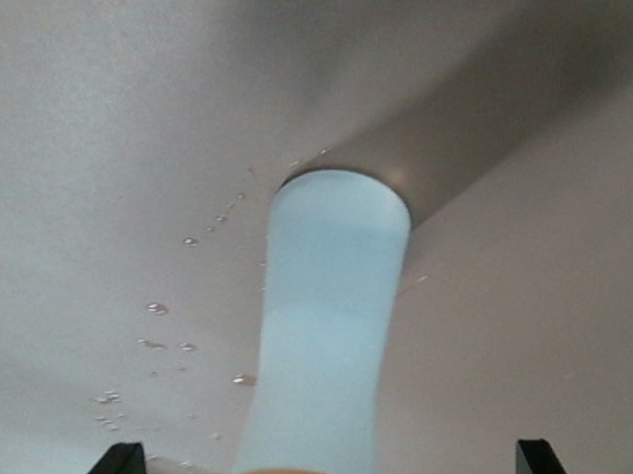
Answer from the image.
Prompt: does the gripper's pointing line pass within 20 mm of the sauce at [321, 350]
Return a boolean.
Response: True

Prompt: How far does the hand need to go straight ahead to be even with the sauce at [321, 350]? In millimetres, please.
Response: About 85 mm.

